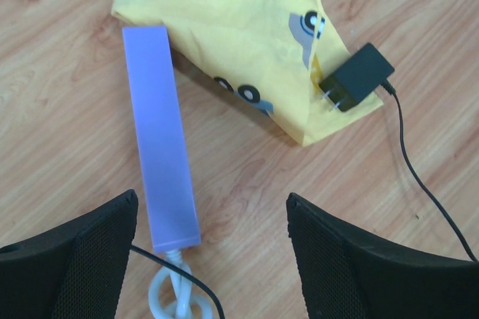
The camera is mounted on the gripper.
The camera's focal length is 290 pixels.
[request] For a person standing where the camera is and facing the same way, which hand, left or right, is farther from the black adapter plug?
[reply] Left.
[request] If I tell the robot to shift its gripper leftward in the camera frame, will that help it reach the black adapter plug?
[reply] No.
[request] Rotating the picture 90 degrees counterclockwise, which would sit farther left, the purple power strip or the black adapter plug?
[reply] The black adapter plug.
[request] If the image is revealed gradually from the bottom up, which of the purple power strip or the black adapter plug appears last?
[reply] The black adapter plug.
